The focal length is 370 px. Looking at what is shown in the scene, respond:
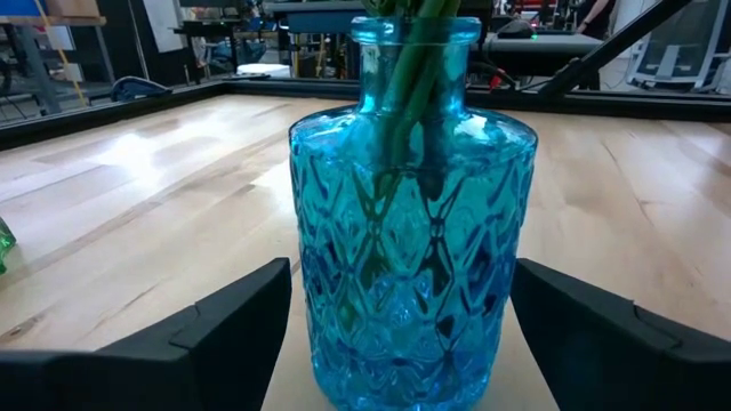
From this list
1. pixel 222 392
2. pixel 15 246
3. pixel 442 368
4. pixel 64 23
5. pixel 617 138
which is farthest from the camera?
pixel 64 23

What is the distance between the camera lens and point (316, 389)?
121 mm

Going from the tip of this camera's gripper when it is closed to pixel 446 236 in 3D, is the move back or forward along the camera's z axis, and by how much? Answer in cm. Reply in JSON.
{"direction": "back", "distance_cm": 3.0}

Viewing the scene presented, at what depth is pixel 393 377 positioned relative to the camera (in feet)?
0.307

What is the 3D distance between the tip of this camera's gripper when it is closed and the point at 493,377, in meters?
0.053

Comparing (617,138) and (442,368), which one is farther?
(617,138)

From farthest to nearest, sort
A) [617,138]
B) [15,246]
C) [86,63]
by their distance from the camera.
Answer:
[86,63] > [617,138] > [15,246]

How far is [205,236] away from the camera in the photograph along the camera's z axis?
208mm

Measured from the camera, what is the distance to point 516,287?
0.103 metres

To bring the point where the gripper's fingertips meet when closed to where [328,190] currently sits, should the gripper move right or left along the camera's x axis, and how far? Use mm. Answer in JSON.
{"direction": "left", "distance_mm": 19}

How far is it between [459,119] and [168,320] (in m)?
0.072

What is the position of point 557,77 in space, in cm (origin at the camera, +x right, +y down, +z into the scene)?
(23.9, -16.6, 46.3)

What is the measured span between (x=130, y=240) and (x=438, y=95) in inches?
7.83

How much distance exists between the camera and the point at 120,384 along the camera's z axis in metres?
0.043

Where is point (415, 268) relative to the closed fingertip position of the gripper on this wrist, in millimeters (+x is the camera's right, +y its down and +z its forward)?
(0, -6, -28)

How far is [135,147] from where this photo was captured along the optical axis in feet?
1.173

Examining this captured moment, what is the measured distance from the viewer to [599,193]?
0.260 m

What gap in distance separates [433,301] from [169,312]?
12.2cm

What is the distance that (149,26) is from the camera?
4.299 m

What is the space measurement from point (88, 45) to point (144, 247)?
4224 mm

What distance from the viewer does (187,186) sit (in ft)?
0.891

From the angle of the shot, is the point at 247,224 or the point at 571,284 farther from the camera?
the point at 247,224

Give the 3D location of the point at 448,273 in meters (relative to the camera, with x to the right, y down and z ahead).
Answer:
(0.018, 0.014, 0.083)

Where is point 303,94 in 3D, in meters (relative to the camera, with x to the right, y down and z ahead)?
(-0.104, -0.181, 0.584)

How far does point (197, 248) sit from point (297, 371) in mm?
104

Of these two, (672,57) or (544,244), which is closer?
(544,244)

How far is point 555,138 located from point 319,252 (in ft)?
1.209
